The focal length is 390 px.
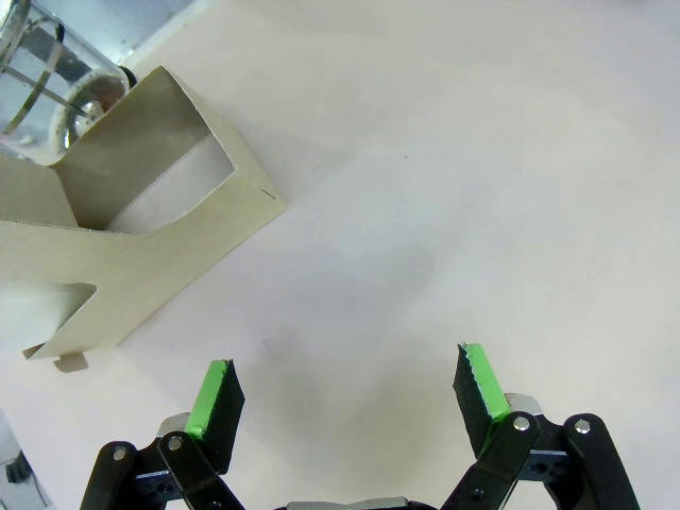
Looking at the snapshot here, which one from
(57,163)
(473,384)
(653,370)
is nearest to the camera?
(473,384)

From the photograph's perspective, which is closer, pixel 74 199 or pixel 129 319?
pixel 74 199

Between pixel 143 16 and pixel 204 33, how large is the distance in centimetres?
7.6

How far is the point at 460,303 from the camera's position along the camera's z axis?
0.227 m

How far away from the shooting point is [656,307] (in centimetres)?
20.5

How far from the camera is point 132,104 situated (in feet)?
0.578

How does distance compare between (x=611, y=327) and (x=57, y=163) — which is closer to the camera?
(x=57, y=163)

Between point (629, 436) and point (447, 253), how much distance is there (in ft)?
0.644

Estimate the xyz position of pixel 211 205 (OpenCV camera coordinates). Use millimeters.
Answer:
(-63, -27, 181)

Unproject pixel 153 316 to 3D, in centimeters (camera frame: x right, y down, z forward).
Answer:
(-13.6, 4.0, 25.7)

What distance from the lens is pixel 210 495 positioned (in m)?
0.075

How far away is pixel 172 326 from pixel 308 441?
123mm

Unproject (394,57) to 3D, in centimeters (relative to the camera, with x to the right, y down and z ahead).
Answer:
(3.9, -14.3, 24.4)

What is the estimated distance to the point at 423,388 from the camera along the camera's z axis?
226 mm

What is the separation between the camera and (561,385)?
0.699 ft

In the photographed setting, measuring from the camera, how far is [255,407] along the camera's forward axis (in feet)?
0.790

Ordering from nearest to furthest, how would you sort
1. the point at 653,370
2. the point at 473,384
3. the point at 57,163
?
1. the point at 473,384
2. the point at 57,163
3. the point at 653,370

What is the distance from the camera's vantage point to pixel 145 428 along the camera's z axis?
0.252 meters

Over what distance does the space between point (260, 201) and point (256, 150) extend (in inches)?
2.39

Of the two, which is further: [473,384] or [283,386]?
[283,386]

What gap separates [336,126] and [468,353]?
0.178m

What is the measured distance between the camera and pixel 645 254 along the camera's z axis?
20.9 cm

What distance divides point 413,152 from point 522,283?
0.353 ft
